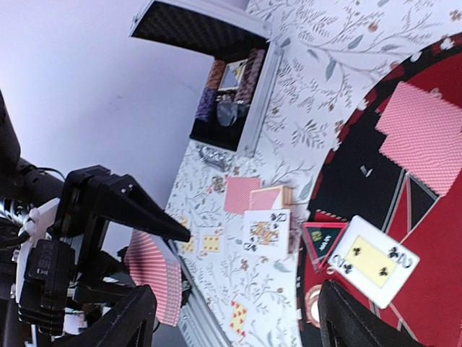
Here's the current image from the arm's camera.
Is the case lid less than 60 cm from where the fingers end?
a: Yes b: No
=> a
